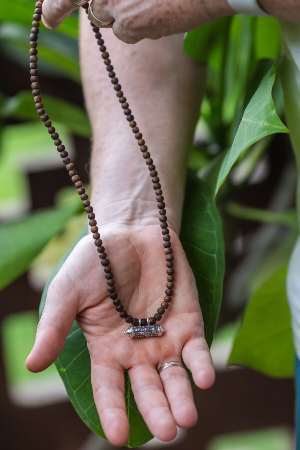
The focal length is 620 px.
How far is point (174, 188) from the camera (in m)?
0.528
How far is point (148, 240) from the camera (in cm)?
50.0
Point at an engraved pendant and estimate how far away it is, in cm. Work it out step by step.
Pixel: (145, 331)
Edges: (123, 332), (165, 330)
Size in pixels = sqrt((165 - 123)**2 + (332 - 330)**2) = 42 px
Actual size ~ 3.1 cm
Distance = focal length * actual size / size in pixels = 620 * 3.1 / 42 = 45.8 cm
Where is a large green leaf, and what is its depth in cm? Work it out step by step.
Pixel: (210, 296)
Edges: (79, 415), (217, 213)
Size in pixels = sqrt((217 - 79)**2 + (415 - 213)**2) = 245 px
Actual size ~ 19.5 cm
Distance = focal length * actual size / size in pixels = 620 * 19.5 / 245 = 49.3 cm
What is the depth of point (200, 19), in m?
0.411
